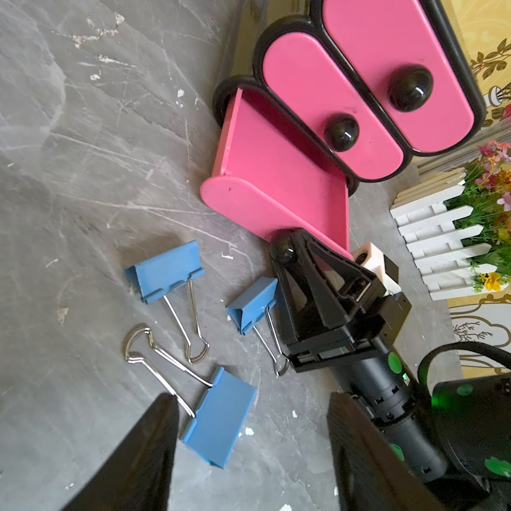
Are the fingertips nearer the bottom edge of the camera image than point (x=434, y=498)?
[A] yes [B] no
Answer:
B
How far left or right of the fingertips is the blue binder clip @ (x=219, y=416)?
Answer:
Left by 0.020 meters
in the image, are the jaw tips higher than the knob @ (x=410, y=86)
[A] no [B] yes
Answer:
A
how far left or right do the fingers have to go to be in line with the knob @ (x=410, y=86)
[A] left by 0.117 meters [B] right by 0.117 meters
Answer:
B
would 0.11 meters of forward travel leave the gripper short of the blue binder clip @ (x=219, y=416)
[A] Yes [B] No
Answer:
B
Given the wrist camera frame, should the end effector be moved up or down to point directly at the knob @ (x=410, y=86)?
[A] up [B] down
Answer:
A
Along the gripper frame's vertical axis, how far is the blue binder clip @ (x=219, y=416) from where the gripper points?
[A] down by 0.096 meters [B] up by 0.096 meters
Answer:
A
